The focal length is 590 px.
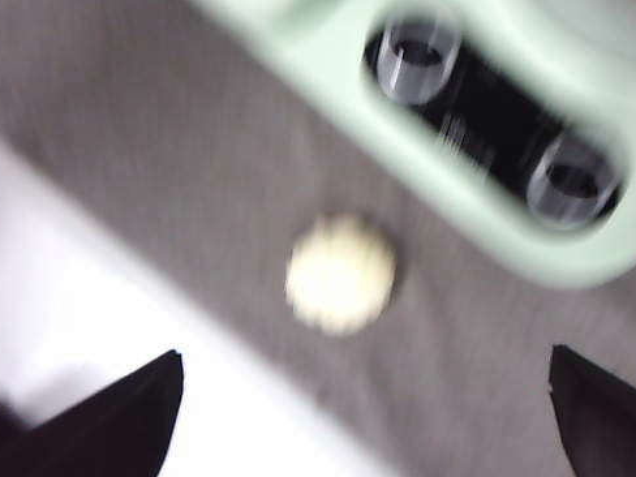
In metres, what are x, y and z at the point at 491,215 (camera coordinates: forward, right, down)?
(0.254, 0.077, -0.010)

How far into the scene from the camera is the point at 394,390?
1.078 ft

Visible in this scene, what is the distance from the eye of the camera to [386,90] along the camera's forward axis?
0.837 feet

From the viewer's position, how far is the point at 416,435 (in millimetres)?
329

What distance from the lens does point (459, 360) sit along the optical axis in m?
0.32

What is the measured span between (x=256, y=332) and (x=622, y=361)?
200 millimetres

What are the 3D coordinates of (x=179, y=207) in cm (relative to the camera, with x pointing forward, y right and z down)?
(33.8, -7.8, -1.7)

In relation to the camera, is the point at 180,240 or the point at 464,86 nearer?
the point at 464,86

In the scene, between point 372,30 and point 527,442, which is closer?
point 372,30

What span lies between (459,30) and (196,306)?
206 mm

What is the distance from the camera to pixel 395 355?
32.7 centimetres

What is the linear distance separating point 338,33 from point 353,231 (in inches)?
4.11

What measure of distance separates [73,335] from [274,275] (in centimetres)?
12.4

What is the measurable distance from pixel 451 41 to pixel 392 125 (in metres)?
0.04

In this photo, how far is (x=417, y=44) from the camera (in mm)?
235

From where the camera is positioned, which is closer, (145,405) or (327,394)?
(145,405)

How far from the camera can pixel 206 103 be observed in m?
0.33

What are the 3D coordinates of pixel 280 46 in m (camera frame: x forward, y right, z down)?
(0.265, -0.017, -0.086)

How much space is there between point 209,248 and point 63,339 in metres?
0.10

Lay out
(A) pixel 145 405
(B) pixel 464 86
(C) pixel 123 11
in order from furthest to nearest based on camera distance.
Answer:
(C) pixel 123 11, (B) pixel 464 86, (A) pixel 145 405

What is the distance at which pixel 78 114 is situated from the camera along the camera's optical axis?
342mm

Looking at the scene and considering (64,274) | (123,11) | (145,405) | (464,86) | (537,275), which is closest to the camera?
(145,405)

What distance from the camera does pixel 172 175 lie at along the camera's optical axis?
1.106ft
